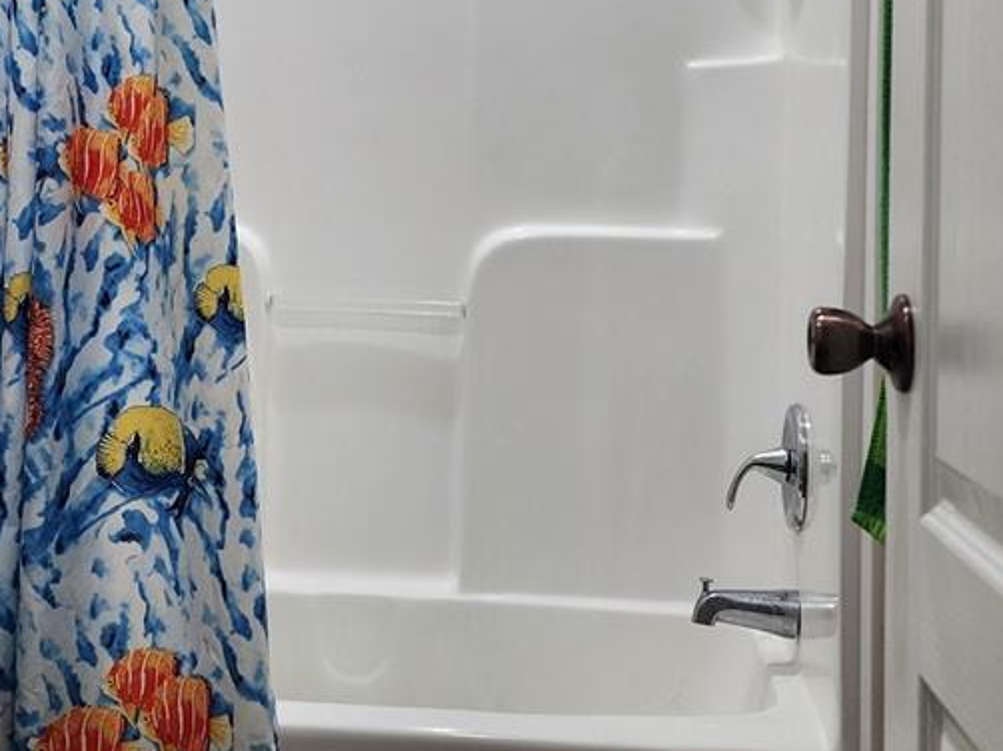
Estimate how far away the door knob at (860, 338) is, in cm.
108.2
